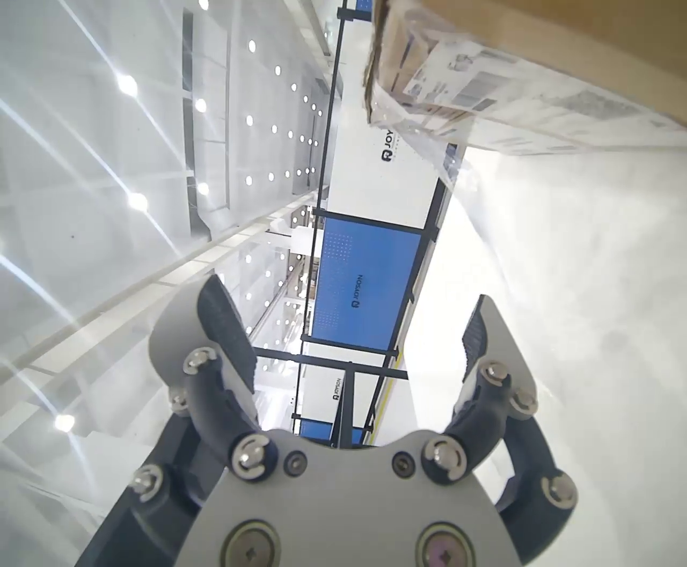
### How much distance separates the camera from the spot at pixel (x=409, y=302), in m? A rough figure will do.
Maybe 2.81 meters.

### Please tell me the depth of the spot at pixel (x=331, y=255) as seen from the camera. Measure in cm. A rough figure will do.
That's 261 centimeters.

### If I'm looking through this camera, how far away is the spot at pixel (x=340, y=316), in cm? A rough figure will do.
Estimated at 289 centimeters.

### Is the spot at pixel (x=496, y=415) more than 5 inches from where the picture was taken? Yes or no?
no

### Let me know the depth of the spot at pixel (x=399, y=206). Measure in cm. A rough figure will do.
Looks like 236 centimeters.

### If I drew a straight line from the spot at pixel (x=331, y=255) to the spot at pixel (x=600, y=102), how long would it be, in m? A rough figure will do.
Approximately 2.54 meters.

